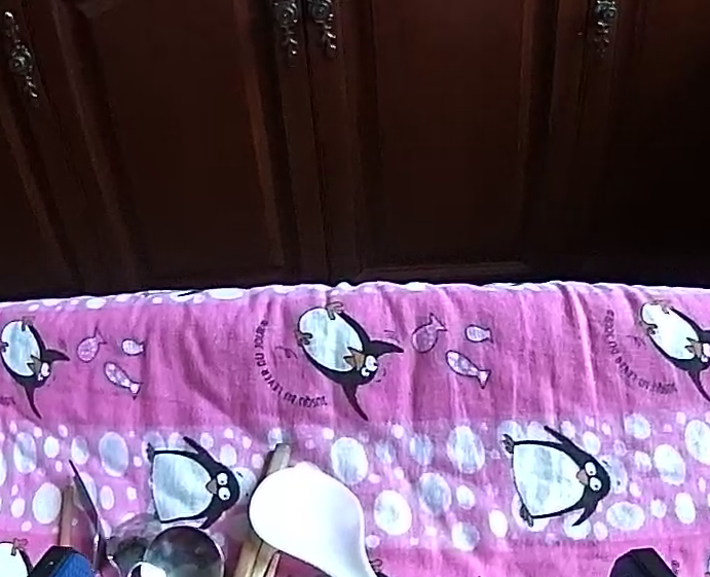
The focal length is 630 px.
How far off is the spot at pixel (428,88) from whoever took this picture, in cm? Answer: 88.5 cm
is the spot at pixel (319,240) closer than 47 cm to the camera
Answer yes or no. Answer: no
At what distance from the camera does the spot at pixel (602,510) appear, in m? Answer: 0.285 m
